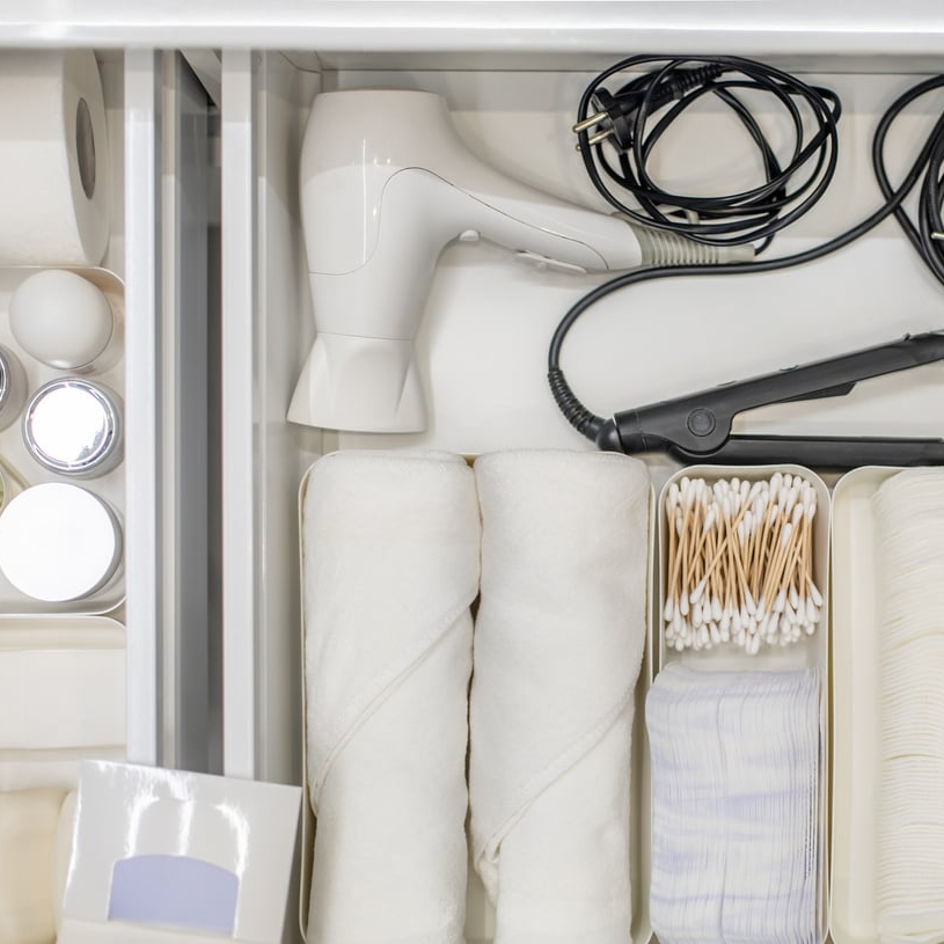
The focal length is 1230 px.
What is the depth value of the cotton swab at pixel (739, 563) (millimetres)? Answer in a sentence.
The photo places the cotton swab at pixel (739, 563) at a depth of 556 millimeters.
